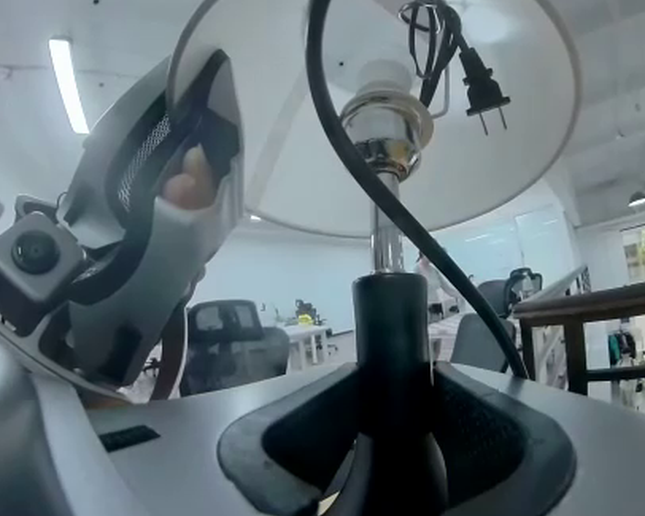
**Question:** Going by depth from the camera, is the spot at (x=208, y=334) the nearer one relative to the socket at pixel (x=386, y=126)? Write 1 for yes and 0 for no.
**Answer:** 0

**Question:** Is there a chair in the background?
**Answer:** Yes, there are dark office chairs in the background.

**Question:** Please verify whether the lens is less than 6 centimetres from the black stem at pixel (x=394, y=332). Write 1 for yes and 0 for no.
**Answer:** 0

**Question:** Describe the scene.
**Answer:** A lamp with a large white shade, a shiny metal fitting and a black lower stem fills the middle of the view, with a black cord and a two-pronged plug hanging by it. Black gripper fingers are at the bottom, and a grey device with a hand partly visible inside is on the left. Behind them is a bright white room with office chairs, a table and a railing.

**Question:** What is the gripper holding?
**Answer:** The lamp's black stem

**Question:** 20 centimetres: is the spot at (x=610, y=294) farther than that from the camera? Write 1 for yes and 0 for no.
**Answer:** 1

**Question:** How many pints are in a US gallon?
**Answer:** 8 pints

